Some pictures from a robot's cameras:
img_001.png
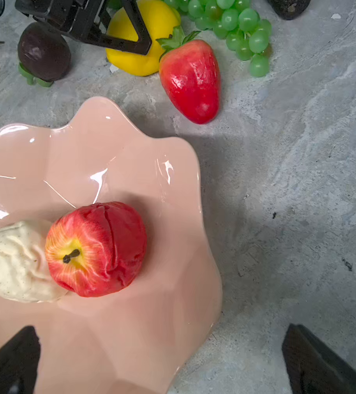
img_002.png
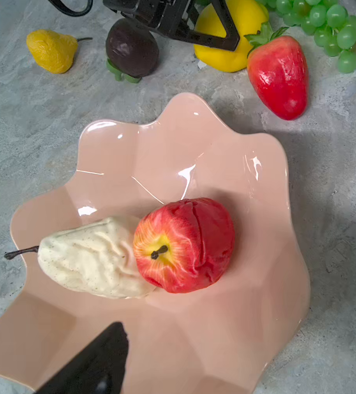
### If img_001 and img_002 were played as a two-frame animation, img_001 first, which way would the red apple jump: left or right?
right

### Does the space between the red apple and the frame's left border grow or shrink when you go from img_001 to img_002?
grow

